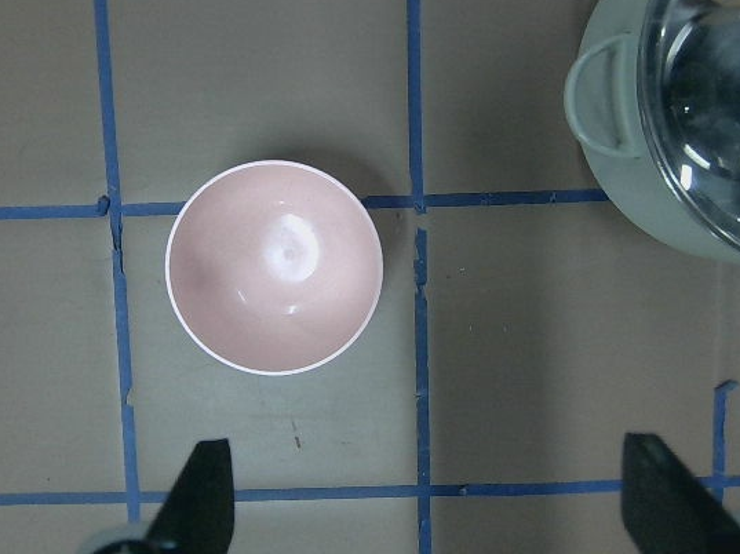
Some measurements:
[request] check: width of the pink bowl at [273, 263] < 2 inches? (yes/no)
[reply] no
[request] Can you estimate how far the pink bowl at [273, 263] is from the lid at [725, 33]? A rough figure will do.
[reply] about 0.37 meters
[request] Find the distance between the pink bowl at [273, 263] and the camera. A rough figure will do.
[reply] about 0.50 meters
